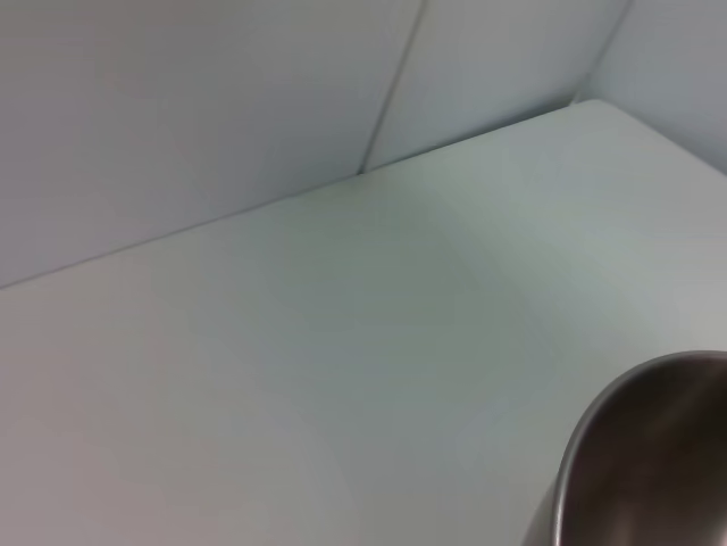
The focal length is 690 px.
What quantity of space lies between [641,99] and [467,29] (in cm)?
34.8

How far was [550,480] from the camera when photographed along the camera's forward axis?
356 millimetres

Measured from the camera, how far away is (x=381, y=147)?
0.509m

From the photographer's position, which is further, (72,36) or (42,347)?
(42,347)

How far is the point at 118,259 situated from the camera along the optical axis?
1.246 feet

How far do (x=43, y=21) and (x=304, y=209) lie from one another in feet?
0.720

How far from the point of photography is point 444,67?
503 millimetres

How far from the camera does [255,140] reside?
401 millimetres

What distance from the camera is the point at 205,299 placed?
37.7cm

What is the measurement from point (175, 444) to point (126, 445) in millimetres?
21

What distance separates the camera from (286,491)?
308mm

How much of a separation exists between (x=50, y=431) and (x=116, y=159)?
0.425 ft

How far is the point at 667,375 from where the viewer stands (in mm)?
308

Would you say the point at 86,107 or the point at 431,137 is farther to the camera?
the point at 431,137

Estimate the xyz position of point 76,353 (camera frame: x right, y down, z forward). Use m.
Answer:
(-0.132, 0.037, 0.329)

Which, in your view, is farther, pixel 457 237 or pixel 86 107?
pixel 457 237

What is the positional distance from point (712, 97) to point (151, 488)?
67.7 centimetres

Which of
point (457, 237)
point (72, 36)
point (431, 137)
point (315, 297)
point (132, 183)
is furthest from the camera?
point (431, 137)

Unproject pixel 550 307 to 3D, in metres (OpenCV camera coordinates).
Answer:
(0.130, 0.021, 0.463)

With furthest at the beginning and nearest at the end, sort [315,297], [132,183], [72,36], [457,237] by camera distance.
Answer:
[457,237] → [315,297] → [132,183] → [72,36]

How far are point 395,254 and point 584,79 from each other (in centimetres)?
41.7

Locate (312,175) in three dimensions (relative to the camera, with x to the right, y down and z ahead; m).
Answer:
(-0.029, -0.068, 0.469)

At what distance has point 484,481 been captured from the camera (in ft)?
1.126
